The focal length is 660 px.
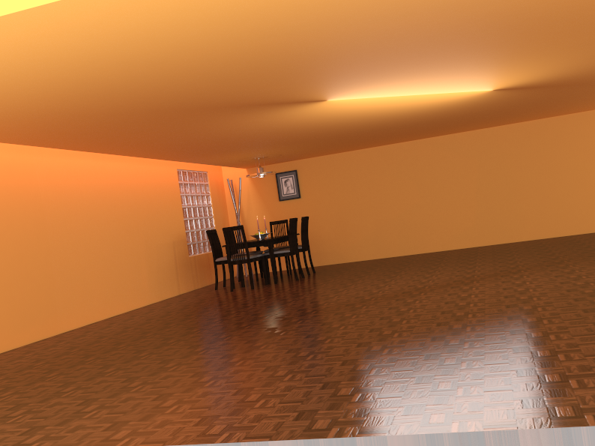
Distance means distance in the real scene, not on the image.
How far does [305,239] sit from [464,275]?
10.3 feet

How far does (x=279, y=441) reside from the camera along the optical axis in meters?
2.34

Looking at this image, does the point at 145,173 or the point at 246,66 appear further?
the point at 145,173

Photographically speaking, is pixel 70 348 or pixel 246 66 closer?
pixel 246 66

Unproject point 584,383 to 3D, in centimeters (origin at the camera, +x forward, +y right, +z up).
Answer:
(250, 107, -60)

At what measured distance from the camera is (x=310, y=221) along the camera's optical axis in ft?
34.6

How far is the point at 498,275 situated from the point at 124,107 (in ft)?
11.9

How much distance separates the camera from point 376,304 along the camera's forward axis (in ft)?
17.5

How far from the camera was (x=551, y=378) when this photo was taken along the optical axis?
2622mm

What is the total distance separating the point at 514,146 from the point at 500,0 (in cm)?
666

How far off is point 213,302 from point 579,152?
18.6 ft

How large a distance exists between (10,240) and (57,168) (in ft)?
3.52

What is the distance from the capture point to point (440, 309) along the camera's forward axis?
4646 mm

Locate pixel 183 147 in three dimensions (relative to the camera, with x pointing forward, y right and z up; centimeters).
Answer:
(715, -123, 82)

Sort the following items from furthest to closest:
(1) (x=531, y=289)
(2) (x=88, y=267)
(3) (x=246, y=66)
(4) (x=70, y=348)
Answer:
(2) (x=88, y=267) → (4) (x=70, y=348) → (1) (x=531, y=289) → (3) (x=246, y=66)

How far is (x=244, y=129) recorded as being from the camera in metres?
6.48

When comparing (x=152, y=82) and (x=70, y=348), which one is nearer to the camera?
(x=152, y=82)

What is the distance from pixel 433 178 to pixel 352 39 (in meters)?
6.55

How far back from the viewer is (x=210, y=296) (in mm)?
8047

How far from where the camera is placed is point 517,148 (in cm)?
965

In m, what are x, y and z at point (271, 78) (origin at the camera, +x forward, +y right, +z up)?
(4.39, -0.17, 0.96)

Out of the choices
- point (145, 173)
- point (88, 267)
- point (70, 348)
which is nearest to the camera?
point (70, 348)

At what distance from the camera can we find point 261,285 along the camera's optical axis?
27.8 feet
